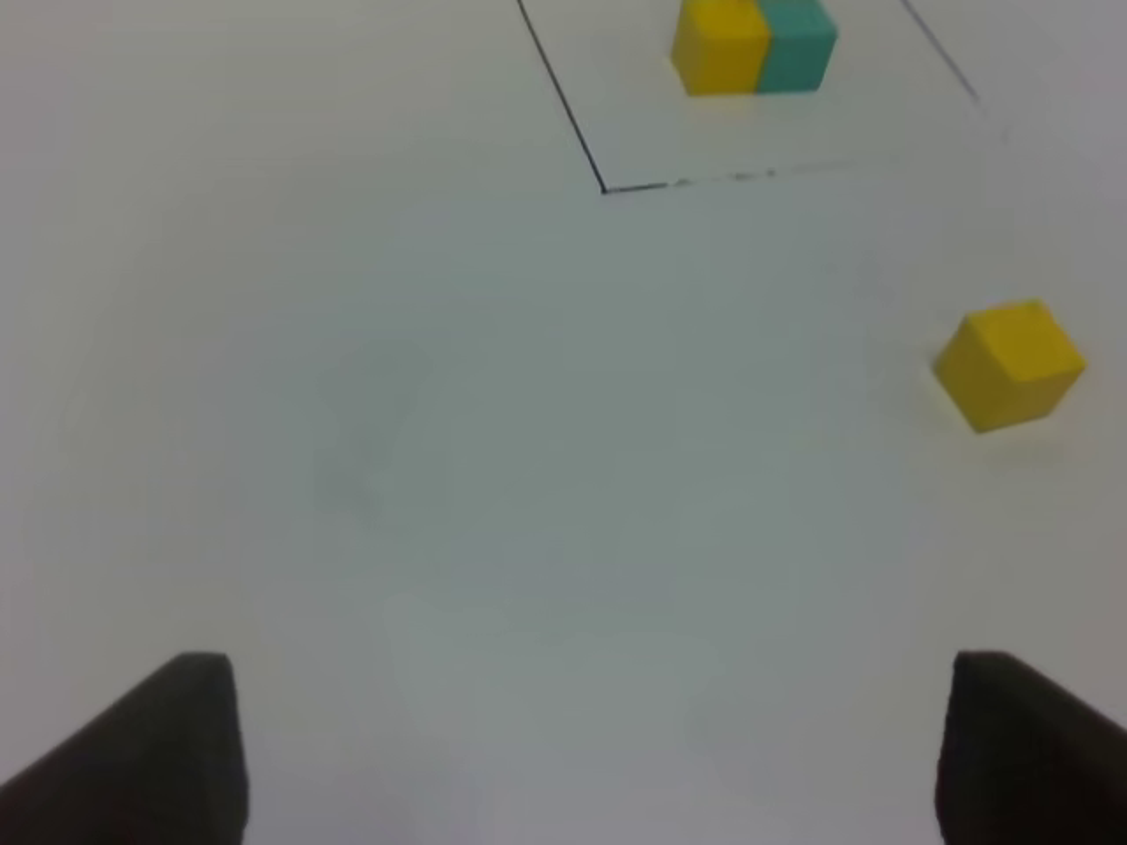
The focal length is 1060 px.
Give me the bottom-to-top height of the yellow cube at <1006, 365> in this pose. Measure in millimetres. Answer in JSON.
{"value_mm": 39}
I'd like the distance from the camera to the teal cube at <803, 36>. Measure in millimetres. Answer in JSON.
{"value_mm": 557}
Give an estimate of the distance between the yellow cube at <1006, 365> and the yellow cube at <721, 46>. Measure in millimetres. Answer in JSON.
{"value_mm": 229}
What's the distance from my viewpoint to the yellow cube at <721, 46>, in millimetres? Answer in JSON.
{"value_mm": 553}
